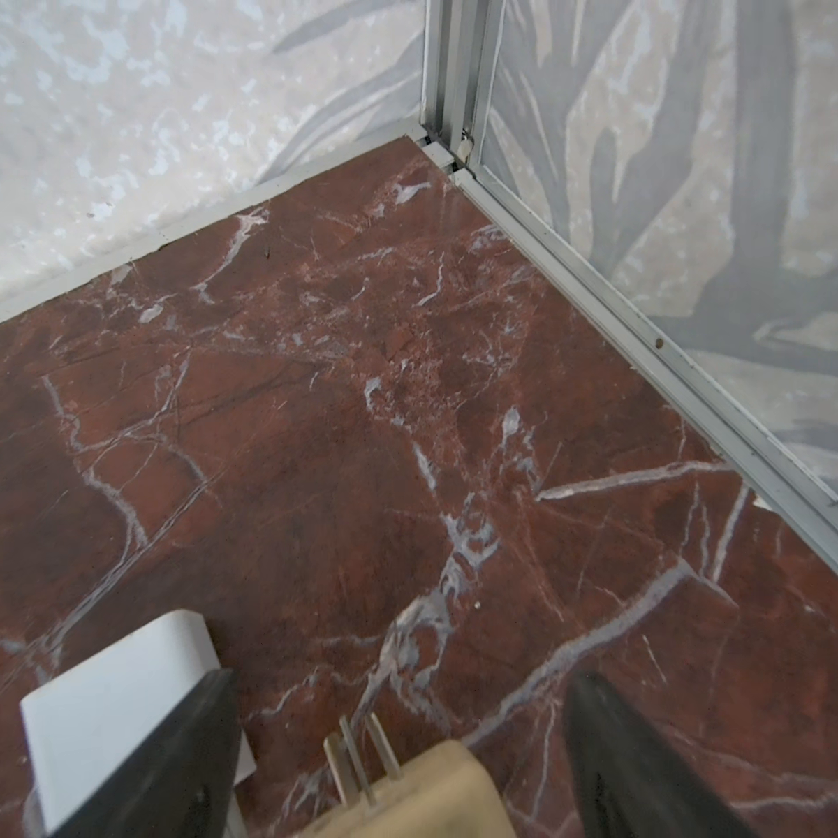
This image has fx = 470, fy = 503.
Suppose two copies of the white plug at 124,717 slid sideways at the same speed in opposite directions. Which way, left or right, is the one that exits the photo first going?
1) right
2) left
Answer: 2) left
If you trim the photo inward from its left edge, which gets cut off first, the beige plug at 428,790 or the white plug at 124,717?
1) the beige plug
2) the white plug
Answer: 2) the white plug
